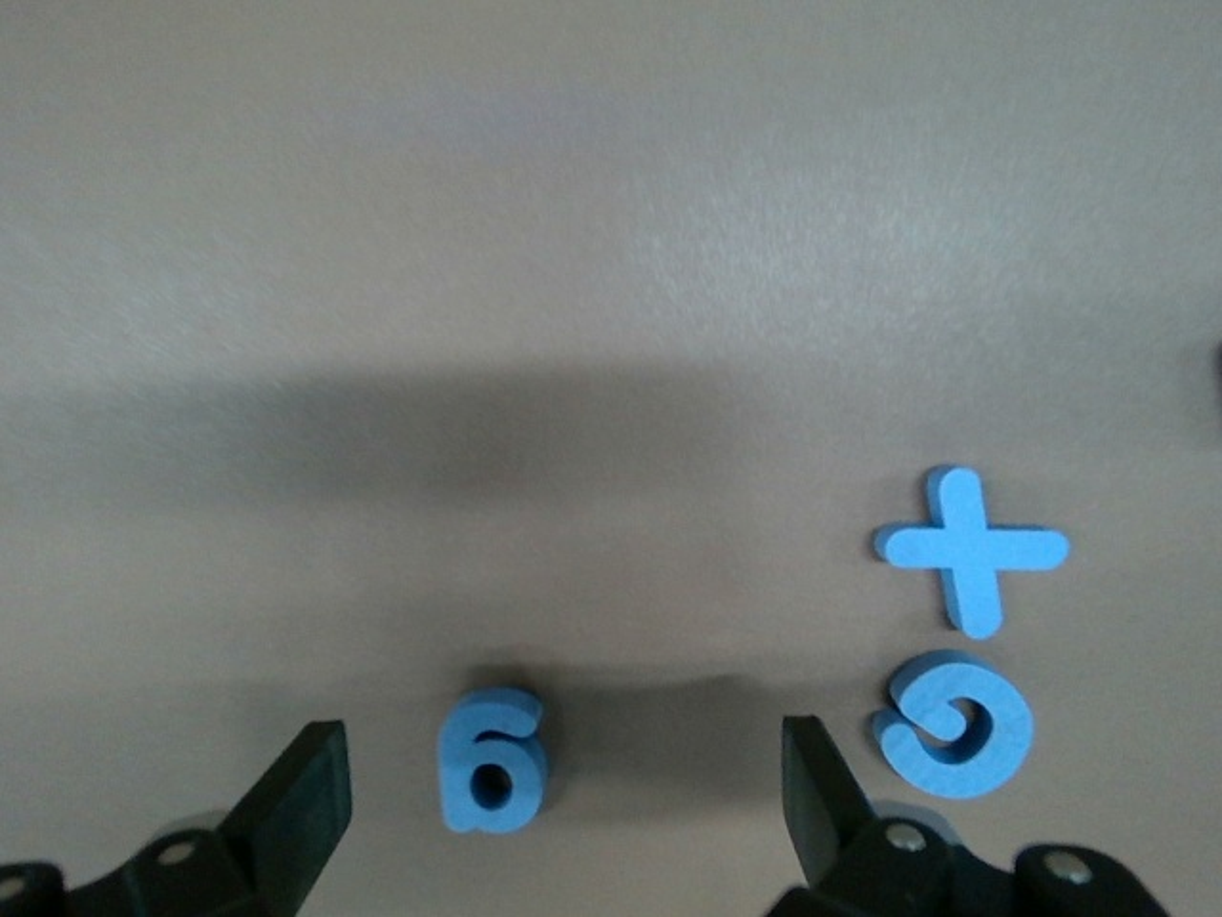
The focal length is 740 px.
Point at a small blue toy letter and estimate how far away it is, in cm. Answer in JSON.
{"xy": [489, 753], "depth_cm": 16.4}
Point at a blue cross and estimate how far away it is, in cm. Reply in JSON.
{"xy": [957, 545], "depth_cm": 15.6}
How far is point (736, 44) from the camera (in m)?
0.148
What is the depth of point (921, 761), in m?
0.163
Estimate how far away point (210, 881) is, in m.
0.097
